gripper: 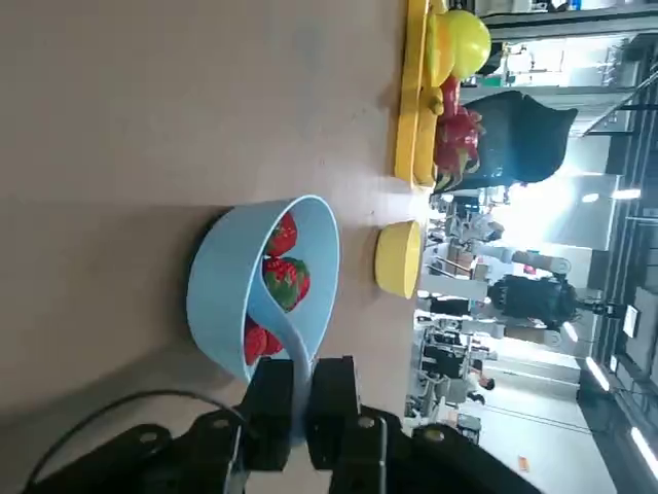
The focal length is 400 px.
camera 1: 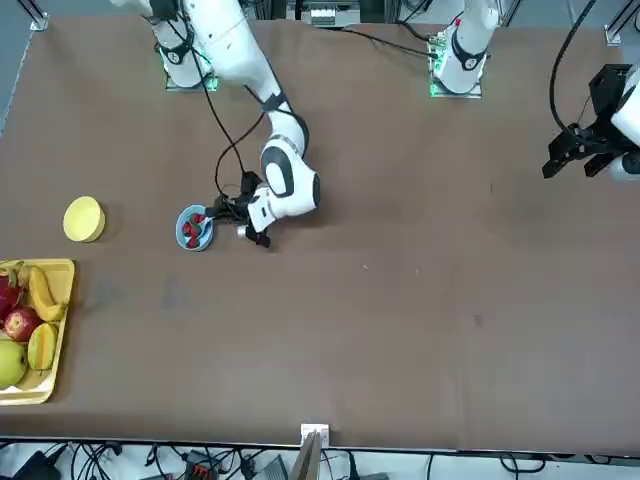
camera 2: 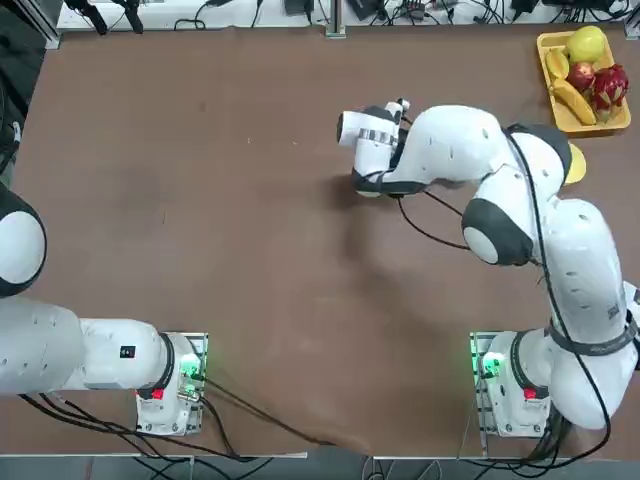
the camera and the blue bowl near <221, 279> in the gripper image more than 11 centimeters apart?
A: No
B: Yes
B
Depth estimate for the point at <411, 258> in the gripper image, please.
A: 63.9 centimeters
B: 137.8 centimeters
A
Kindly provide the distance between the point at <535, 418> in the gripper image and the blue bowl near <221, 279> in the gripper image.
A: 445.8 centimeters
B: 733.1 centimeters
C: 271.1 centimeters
B
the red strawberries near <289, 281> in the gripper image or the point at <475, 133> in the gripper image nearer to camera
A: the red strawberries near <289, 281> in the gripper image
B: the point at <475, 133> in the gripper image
A
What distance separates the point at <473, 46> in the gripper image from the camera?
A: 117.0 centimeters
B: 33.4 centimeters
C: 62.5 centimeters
C
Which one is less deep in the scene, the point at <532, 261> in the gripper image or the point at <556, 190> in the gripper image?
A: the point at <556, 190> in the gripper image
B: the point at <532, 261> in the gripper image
B
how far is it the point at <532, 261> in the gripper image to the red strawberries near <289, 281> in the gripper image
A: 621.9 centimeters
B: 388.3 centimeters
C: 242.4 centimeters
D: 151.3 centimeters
C
